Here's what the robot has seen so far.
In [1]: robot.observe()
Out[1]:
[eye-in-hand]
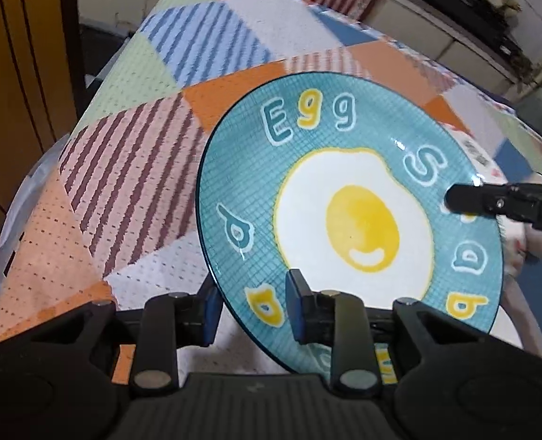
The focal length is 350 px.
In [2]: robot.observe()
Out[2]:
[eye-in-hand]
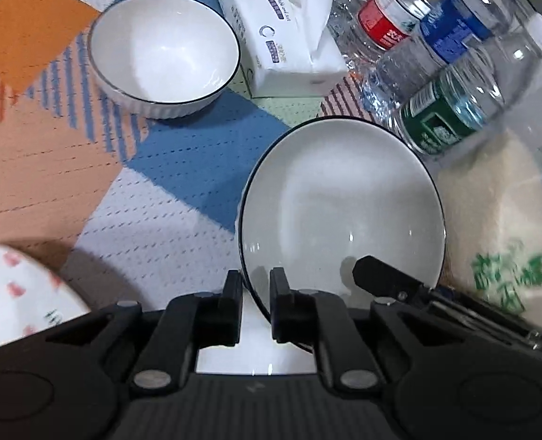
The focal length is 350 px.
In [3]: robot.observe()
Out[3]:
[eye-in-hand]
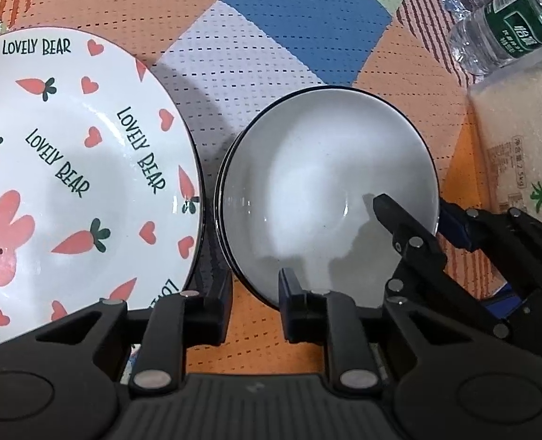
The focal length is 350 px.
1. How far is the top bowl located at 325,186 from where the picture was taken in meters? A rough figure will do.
0.20 m
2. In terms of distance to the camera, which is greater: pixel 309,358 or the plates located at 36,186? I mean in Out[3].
pixel 309,358
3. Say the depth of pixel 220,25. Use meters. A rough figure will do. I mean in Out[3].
0.23 m
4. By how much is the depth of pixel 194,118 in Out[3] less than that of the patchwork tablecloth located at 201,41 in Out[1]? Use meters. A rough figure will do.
0.11 m
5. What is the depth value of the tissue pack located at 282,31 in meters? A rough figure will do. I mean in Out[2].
0.29 m
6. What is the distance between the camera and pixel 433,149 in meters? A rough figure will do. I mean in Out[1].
0.22 m
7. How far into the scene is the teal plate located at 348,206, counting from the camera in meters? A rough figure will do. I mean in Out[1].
0.20 m
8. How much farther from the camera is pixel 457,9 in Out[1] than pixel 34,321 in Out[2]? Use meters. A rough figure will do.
0.86 m
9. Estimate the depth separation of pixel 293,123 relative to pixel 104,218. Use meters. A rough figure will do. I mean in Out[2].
0.09 m
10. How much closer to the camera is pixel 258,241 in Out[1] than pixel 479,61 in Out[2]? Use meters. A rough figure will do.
0.06 m
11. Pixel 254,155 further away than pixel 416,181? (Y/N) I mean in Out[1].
N
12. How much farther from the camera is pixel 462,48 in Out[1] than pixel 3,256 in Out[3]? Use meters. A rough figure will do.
0.97 m
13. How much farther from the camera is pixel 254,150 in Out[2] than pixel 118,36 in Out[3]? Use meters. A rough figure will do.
0.10 m
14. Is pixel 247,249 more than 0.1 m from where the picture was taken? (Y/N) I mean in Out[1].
Y
